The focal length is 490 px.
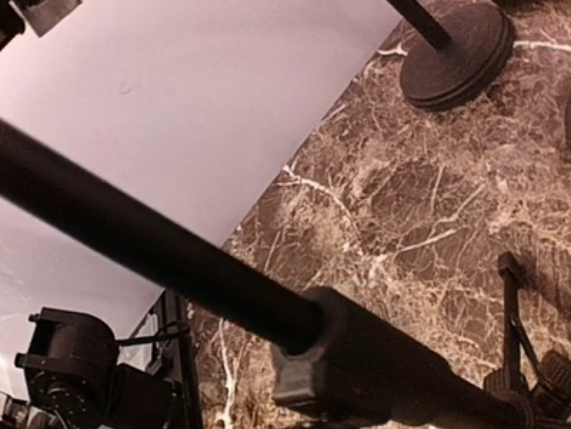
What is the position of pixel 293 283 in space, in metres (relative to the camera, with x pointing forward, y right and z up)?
(0.400, 0.007, -0.057)

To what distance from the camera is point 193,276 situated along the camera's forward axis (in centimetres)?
7.1

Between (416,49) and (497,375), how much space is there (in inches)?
12.67

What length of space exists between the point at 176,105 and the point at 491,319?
0.405 m

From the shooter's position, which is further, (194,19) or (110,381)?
(194,19)

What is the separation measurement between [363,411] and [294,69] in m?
0.494

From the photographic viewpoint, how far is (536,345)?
207mm

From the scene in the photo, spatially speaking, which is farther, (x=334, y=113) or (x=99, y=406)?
(x=334, y=113)

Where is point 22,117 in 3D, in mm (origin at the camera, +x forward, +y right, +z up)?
(484, -291, 111)

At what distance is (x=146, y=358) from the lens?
1.764 feet

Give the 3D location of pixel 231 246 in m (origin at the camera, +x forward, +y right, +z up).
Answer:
(0.529, -0.058, -0.035)

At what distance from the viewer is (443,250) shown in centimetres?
28.7

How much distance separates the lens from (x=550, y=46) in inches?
11.55

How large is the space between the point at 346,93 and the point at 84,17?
28.8 cm

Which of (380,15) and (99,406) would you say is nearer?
(99,406)

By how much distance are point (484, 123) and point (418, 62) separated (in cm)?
9.9

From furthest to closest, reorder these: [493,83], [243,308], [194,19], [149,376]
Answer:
[194,19]
[149,376]
[493,83]
[243,308]

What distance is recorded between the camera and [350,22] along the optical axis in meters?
0.524

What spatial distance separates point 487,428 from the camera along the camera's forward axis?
10.8cm

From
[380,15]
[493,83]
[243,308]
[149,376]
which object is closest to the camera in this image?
[243,308]

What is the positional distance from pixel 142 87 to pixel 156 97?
1.9 cm

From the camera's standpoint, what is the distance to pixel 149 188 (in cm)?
55.5

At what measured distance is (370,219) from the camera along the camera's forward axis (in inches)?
14.27
